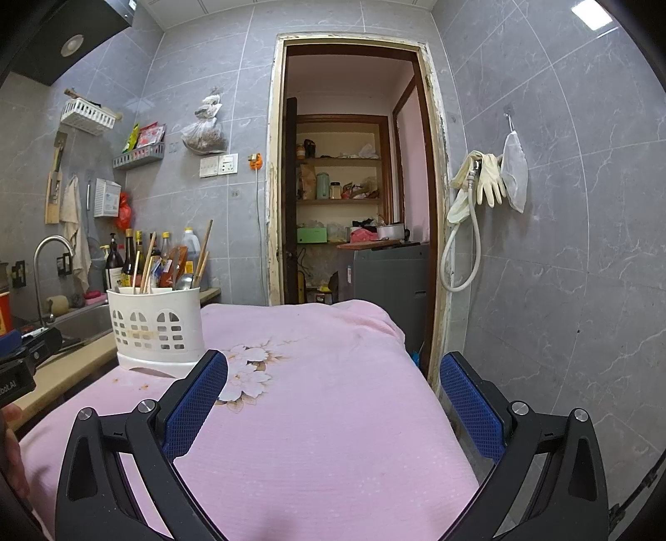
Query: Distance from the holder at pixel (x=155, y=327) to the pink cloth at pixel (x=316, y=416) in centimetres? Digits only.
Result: 25.1
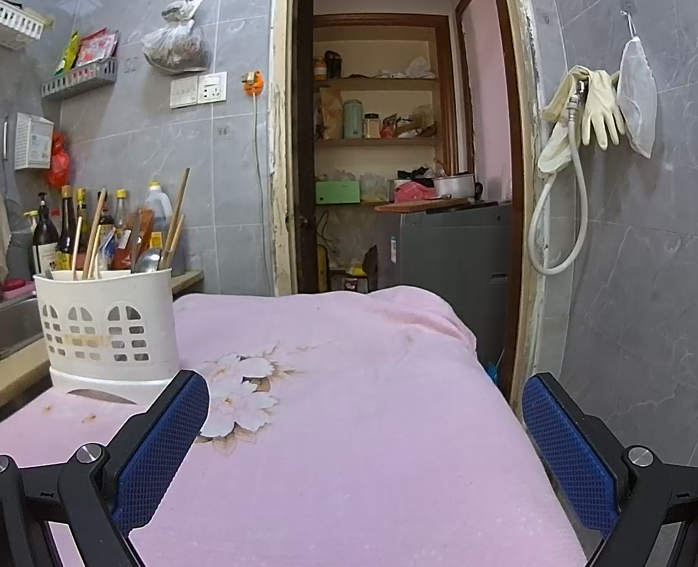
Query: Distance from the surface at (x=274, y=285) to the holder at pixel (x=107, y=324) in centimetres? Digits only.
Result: 70.7
